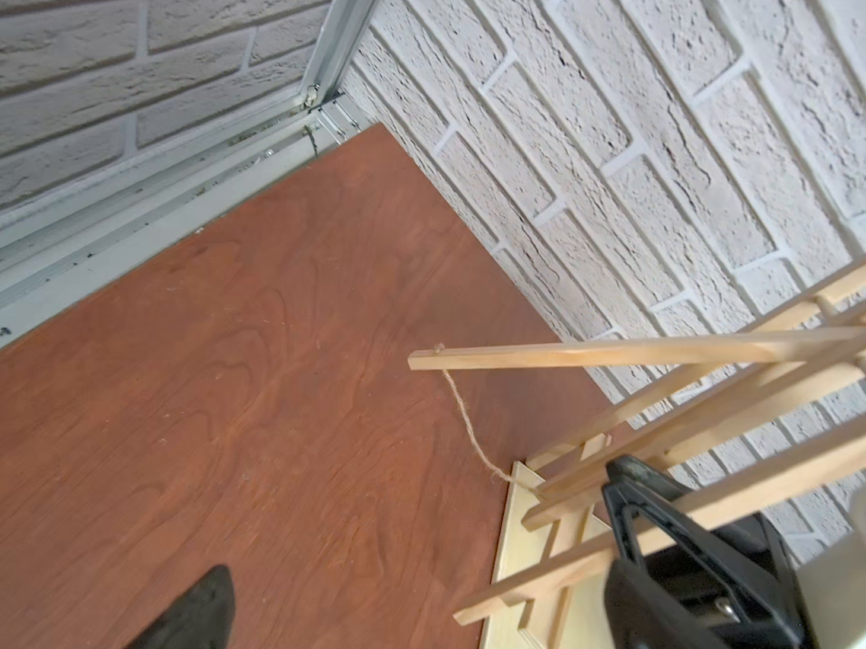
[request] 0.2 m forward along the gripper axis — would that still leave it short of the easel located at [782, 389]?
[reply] no
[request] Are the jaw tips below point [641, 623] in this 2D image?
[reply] no
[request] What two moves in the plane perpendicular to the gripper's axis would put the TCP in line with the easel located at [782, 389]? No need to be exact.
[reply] right by 20 cm; down by 3 cm
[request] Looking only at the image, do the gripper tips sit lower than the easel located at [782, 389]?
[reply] yes
